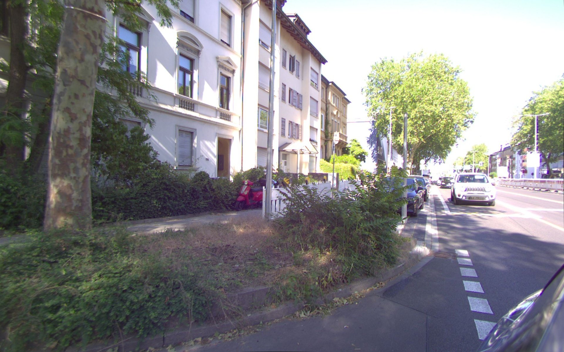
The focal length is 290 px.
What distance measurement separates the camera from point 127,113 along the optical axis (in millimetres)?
10501

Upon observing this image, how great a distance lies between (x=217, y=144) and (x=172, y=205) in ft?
37.5

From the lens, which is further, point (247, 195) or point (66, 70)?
point (247, 195)

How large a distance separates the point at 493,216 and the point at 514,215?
88 cm

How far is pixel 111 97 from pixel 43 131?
2.64 metres

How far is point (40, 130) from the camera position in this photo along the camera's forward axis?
8.37 metres

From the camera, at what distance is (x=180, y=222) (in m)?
8.28

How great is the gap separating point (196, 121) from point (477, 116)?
4117cm

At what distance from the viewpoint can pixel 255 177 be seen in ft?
41.0

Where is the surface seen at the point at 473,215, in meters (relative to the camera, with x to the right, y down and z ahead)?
(7.43, 1.56, 11.12)

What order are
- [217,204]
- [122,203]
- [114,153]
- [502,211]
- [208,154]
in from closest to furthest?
[122,203]
[114,153]
[217,204]
[502,211]
[208,154]

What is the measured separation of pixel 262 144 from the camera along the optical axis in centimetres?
2017

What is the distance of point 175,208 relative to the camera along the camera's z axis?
29.1ft

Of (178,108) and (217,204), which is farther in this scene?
(178,108)

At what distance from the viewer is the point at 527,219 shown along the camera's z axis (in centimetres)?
984

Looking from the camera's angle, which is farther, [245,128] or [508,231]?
[245,128]

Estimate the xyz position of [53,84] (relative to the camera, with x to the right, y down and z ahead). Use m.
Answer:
(-5.38, -2.03, 6.98)

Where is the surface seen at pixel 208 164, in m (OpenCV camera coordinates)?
(-3.96, -0.47, 16.57)

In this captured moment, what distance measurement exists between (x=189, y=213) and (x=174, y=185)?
113cm

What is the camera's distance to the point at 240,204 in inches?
434

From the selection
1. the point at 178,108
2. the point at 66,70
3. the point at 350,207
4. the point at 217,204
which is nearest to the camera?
the point at 66,70

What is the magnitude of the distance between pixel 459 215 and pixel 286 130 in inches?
634

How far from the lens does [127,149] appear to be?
8837mm
